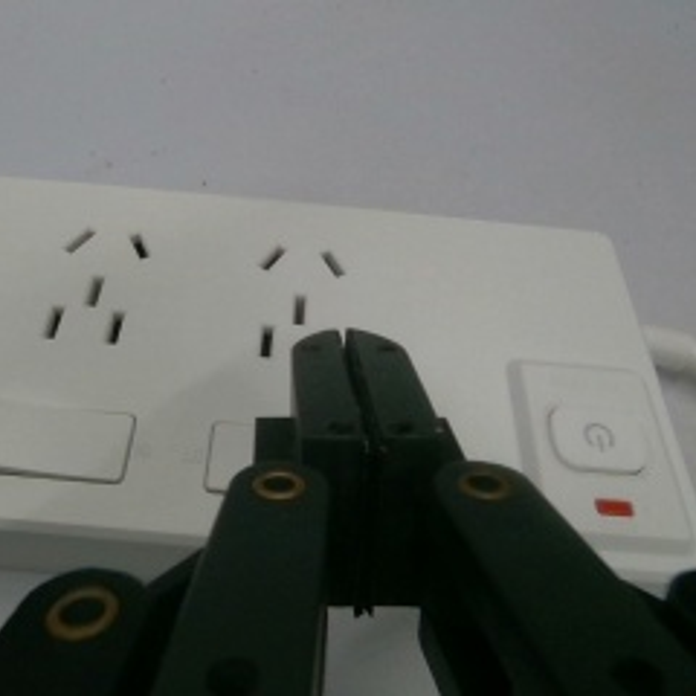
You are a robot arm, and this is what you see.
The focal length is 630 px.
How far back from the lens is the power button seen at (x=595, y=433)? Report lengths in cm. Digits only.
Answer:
12.1
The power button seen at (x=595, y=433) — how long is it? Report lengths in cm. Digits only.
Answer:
1.9
